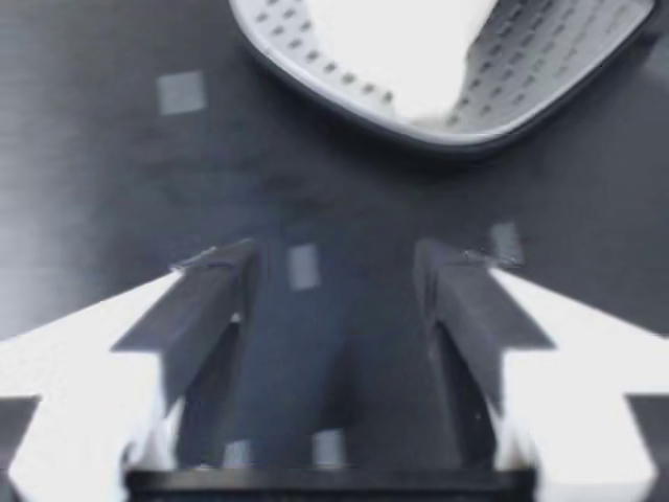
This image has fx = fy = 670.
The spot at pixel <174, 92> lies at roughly 31.0 cm from the camera.
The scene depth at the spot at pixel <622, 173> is 29.7 cm.
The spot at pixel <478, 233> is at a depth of 29.5 cm.
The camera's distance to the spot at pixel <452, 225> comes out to 29.6 cm.
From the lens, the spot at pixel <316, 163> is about 30.2 cm away.
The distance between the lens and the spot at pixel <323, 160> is 30.3 cm.
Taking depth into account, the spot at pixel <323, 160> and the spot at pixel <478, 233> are 7.7 cm apart.
